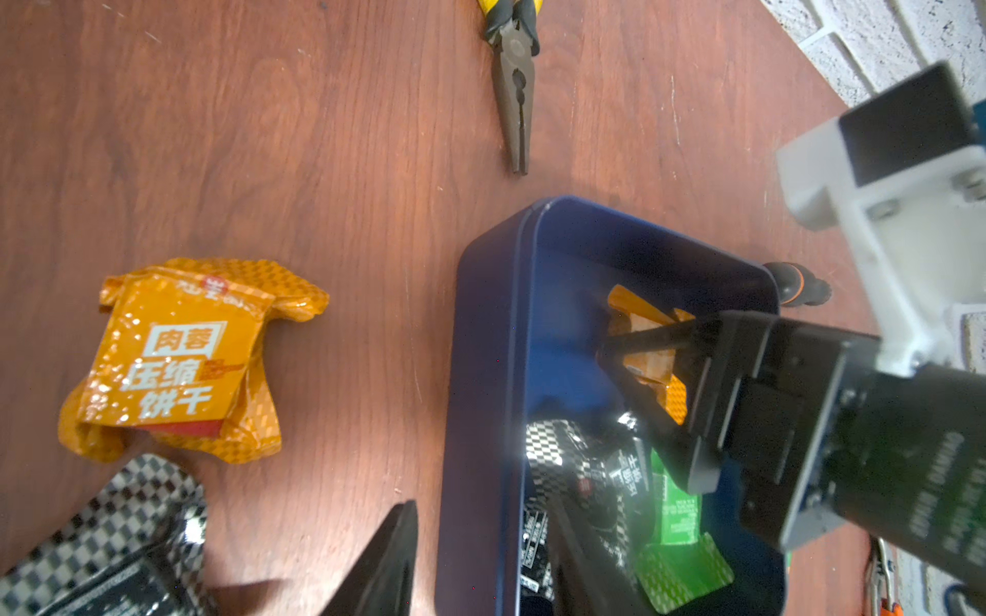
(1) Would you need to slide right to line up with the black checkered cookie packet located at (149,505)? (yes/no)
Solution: no
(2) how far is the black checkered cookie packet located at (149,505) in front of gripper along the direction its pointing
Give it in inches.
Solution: 0.2 in
